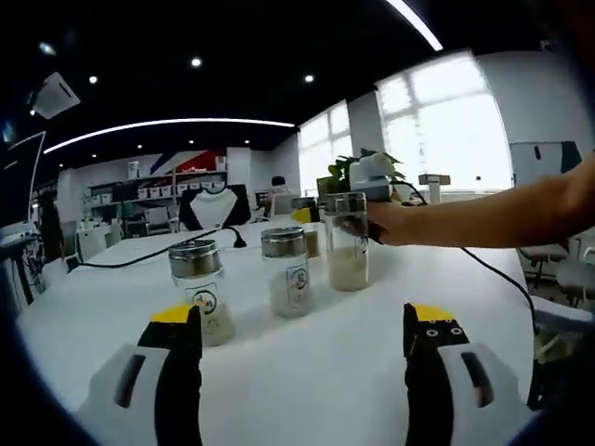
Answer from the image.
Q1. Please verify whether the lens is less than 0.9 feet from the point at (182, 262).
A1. Yes.

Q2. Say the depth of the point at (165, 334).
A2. Approximately 0.2 feet.

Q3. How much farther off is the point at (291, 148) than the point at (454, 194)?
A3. Approximately 9.7 feet.

